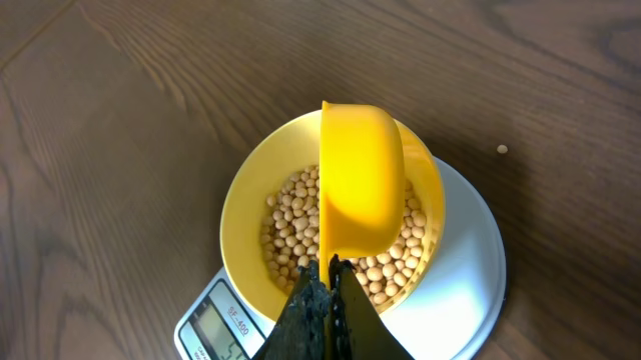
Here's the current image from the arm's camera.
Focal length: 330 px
From one end to the other, the small yellow plastic scoop at <362, 195> is roughly 57 mm.
The width of the small yellow plastic scoop at <362, 195> is 30 mm.
Between the white scale at <442, 321> and the small yellow plastic scoop at <362, 195>, the one that lies farther from the camera is the white scale.
Seen from the camera, the pale-yellow bowl at <285, 153> lies at a depth of 201 mm.
